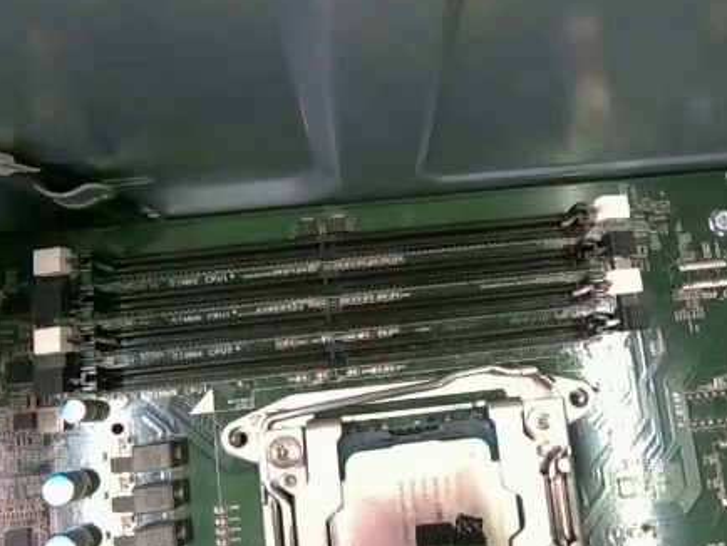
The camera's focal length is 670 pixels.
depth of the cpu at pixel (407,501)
6.7 inches
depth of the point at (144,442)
7.1 inches
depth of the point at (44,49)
4.5 inches
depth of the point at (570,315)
7.3 inches
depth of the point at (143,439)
7.1 inches
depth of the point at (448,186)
7.5 inches
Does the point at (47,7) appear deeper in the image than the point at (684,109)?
Nope
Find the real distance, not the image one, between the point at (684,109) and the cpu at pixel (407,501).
4.7 inches
